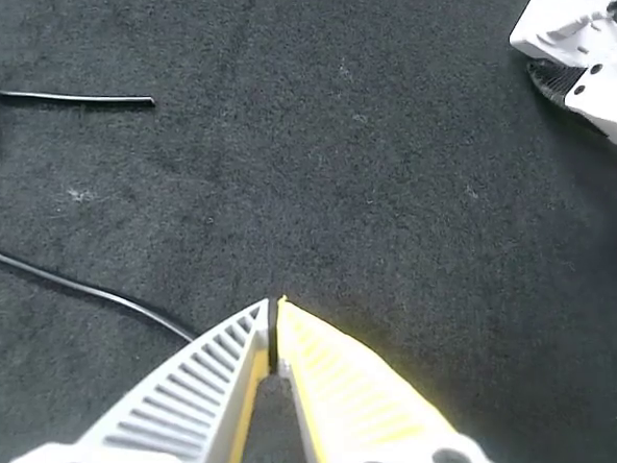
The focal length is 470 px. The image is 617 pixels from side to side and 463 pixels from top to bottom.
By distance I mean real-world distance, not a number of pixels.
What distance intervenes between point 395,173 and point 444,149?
0.029 m

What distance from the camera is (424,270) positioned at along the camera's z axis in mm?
195

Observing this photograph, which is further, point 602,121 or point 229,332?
point 602,121

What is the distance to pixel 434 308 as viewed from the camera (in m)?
0.188

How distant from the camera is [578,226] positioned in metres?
0.215

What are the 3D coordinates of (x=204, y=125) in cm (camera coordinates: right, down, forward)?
(-4.7, -4.8, 21.5)

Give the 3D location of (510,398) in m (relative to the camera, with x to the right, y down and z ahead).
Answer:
(0.074, 0.061, 0.176)

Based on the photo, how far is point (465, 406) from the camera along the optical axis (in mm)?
172

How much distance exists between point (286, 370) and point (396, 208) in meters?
0.111

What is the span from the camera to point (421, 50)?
0.836ft

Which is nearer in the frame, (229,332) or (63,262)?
(229,332)

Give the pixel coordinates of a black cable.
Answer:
[70, 286]

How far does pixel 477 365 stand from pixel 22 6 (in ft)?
0.883

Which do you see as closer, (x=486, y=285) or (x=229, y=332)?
(x=229, y=332)

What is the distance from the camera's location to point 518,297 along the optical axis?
19.5cm

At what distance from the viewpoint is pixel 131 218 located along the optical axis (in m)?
0.189

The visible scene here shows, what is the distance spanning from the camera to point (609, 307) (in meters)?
0.199

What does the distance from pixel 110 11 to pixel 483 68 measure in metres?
0.195
